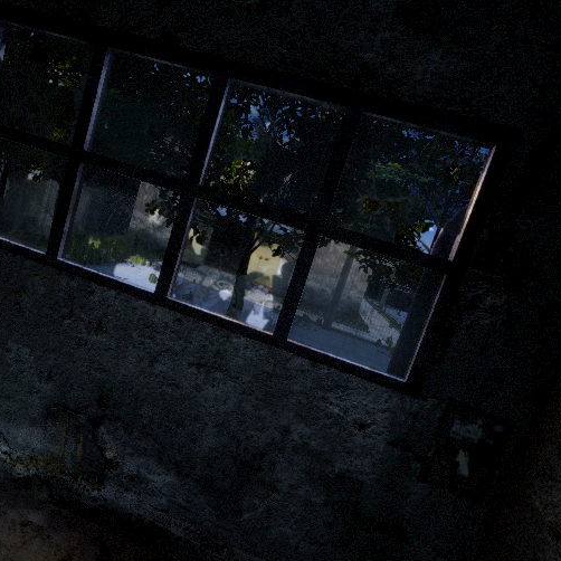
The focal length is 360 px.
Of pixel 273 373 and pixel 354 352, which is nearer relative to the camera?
pixel 273 373

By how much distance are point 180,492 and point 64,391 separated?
1673 mm

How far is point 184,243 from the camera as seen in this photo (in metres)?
3.66

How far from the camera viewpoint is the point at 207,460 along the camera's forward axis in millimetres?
3654

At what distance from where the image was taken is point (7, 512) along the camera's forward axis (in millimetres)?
3637

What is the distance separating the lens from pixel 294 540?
3.60 m

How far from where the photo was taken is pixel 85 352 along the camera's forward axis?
3.74 meters

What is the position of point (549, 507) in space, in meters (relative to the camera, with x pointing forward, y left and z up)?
(2.85, -2.06, -1.76)

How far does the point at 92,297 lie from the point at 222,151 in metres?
5.56

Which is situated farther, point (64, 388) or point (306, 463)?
point (64, 388)

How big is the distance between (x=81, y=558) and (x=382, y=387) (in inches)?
136

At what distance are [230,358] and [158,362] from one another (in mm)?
785

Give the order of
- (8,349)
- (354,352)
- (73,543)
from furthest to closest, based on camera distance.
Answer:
1. (354,352)
2. (8,349)
3. (73,543)

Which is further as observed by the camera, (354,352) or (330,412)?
(354,352)

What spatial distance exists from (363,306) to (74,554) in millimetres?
37526

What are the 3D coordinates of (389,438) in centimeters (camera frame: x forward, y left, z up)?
(342, -102, -150)

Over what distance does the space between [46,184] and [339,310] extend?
65.4ft

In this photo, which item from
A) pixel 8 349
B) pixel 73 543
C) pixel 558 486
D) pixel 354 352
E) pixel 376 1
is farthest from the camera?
pixel 354 352

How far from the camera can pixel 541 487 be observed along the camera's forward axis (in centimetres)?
299

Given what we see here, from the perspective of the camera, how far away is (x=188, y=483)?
3.70 meters

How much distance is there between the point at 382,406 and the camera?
3.41 metres

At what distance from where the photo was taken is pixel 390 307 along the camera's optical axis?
4972cm

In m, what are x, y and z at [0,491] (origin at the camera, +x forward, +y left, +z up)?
(3.84, 3.16, -2.38)
